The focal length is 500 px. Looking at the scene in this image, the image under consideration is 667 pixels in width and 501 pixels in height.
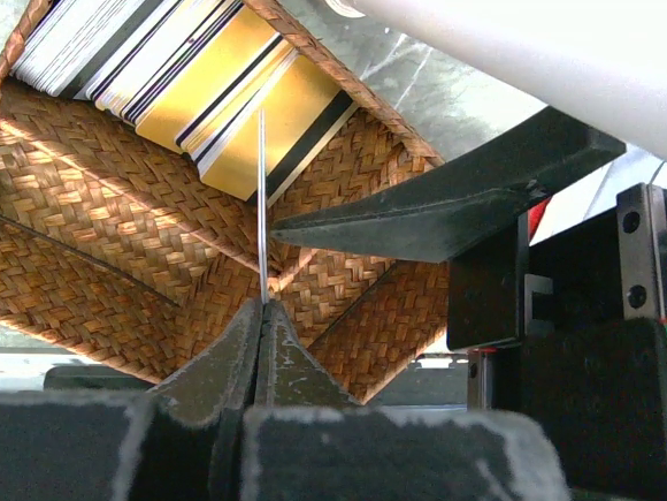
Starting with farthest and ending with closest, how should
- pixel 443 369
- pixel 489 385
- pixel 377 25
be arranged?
pixel 443 369
pixel 377 25
pixel 489 385

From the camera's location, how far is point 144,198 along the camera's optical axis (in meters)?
0.211

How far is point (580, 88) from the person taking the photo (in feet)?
0.334

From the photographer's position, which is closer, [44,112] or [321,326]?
[44,112]

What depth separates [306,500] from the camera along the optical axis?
0.098 ft

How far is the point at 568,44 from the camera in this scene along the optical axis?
100 mm

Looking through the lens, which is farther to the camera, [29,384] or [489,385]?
[29,384]

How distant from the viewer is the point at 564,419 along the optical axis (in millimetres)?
136

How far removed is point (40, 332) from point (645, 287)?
249mm

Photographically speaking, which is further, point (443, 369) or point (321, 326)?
point (443, 369)

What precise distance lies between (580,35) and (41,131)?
0.189 meters

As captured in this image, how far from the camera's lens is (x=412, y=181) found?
0.171 m

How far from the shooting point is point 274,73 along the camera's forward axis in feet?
0.813

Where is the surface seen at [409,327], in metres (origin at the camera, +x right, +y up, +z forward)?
(0.048, -0.049, 0.325)

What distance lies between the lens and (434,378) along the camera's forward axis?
0.461 meters

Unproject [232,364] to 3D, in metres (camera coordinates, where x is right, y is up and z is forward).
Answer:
(-0.019, -0.021, 0.092)

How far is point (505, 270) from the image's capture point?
0.175m

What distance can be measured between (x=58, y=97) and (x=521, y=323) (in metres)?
0.208

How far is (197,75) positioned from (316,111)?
6.7 centimetres

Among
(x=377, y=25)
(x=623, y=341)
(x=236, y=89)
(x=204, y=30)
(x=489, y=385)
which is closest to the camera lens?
(x=623, y=341)

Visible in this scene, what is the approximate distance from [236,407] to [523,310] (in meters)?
0.119

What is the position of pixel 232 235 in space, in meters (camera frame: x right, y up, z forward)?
(-0.052, 0.008, 0.251)

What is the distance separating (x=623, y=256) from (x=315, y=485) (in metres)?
0.133
